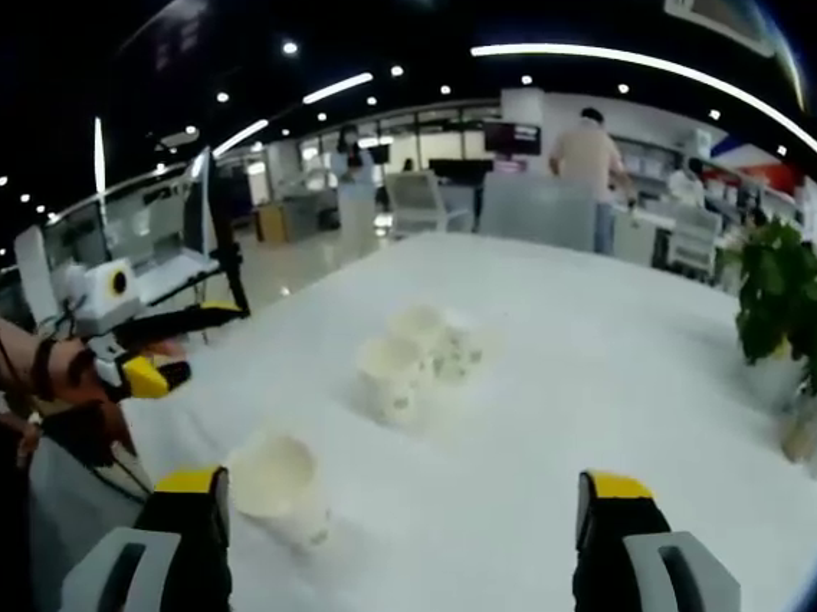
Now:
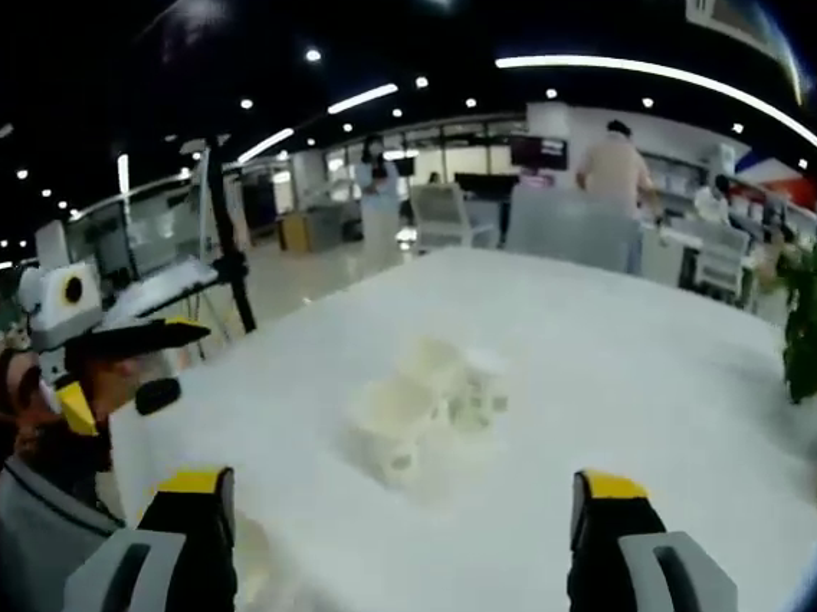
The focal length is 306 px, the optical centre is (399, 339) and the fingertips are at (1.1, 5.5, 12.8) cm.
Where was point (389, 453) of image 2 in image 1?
[389, 397]
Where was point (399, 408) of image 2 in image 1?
[396, 359]
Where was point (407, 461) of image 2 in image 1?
[405, 403]
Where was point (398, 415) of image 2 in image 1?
[396, 364]
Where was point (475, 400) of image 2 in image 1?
[455, 355]
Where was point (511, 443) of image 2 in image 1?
[487, 389]
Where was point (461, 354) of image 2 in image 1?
[442, 319]
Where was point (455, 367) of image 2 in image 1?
[438, 331]
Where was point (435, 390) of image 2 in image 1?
[422, 347]
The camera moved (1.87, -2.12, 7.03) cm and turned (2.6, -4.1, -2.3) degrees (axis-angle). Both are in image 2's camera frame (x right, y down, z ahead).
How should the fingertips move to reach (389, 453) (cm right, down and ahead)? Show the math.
Match in image 1: (389, 397)
Lens distortion: too large to triangulate
Depth: about 24.0 cm
Right of the camera: about -0.9 cm
Down from the camera: about 9.4 cm
From the fingertips = (right, down, depth) - fingertips = (-0.9, 9.4, 24.0) - (1.1, 5.5, 12.8) = (-2.0, 3.9, 11.2) cm
Between the fingers? no
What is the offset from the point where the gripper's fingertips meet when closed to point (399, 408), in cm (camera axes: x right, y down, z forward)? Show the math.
Match in image 1: (396, 359)
Lens distortion: small
Without the rotation = (396, 359) rotated by (-2.6, 4.1, 2.3) degrees = (417, 373)
Disparity in y = 373 - 408 = -35 px
Pixels from centre = 373 - 339 = 34 px
Depth = (focal length * move down - pixels from centre * move ahead) / disparity = (306 * (-2.12) - 34 * 7.03) / (-35) = (-648.72 - 239.02) / (-35) = -887.74 / (-35) = 25.4 cm
Right of the camera: about 0.0 cm
Down from the camera: about 5.9 cm
From the fingertips = (right, down, depth) - fingertips = (0.0, 5.9, 25.4) - (1.1, 5.5, 12.8) = (-1.1, 0.4, 12.6) cm
Between the fingers? no
